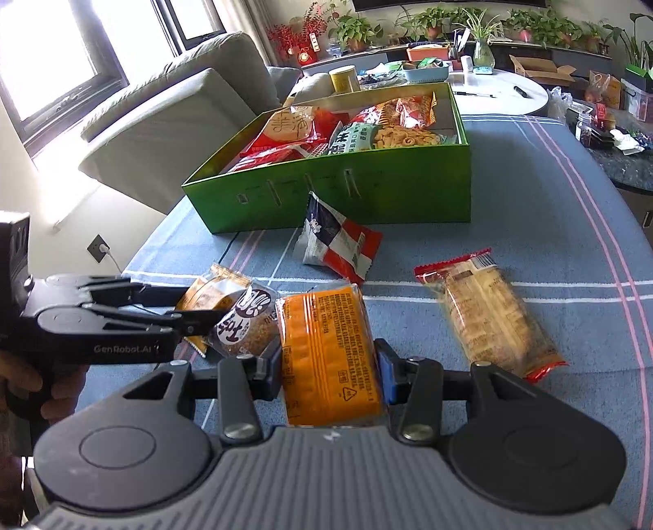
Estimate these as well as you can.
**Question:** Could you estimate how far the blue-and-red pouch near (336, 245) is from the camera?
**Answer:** Approximately 0.210 m

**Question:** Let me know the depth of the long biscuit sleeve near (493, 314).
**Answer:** Approximately 0.145 m

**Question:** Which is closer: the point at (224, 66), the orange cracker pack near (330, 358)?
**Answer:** The orange cracker pack near (330, 358)

